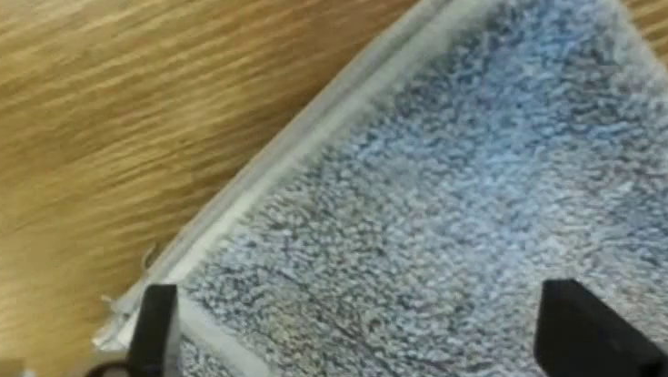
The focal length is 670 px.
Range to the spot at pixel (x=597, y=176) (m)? About 0.191 m
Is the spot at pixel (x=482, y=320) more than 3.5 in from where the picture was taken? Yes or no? Yes
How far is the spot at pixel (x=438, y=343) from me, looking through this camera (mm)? About 204 mm
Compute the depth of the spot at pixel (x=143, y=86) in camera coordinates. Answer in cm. About 18.2 cm
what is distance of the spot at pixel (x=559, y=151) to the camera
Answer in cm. About 18.8 cm
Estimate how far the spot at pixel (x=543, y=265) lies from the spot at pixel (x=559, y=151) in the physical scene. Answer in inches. About 1.3 in
